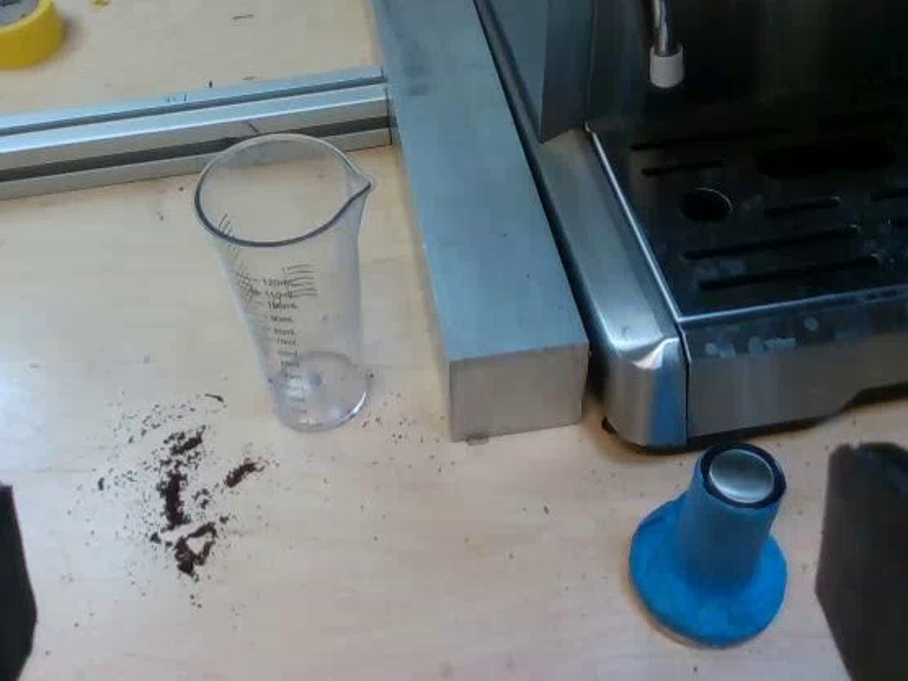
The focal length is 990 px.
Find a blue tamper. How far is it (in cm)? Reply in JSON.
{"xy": [706, 562], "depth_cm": 30.9}
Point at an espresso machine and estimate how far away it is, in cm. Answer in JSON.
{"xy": [703, 53], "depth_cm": 40.0}
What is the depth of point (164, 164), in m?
0.495
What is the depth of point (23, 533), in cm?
37.0
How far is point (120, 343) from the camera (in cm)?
42.9
